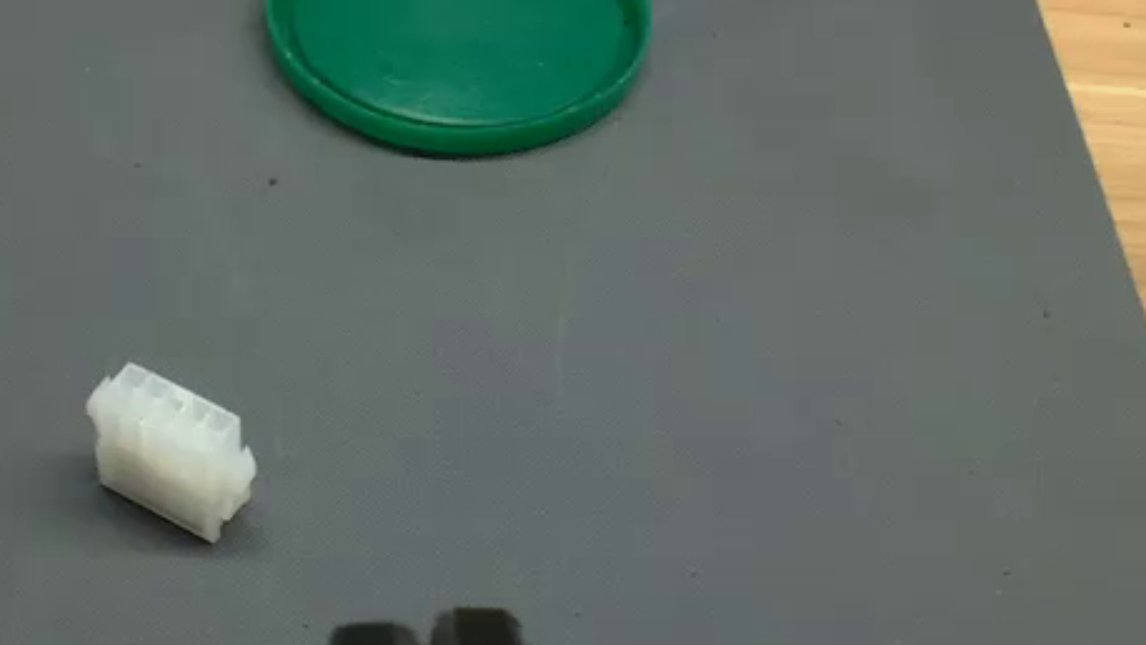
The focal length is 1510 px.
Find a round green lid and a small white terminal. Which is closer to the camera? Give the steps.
Round green lid: at (456, 13), depth ≈ 34.4 cm
Small white terminal: at (171, 451), depth ≈ 24.8 cm
Compare the depths: 24.8 < 34.4
Closer to the camera: small white terminal
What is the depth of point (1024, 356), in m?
0.289
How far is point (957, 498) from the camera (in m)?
0.268
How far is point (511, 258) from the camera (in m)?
0.300
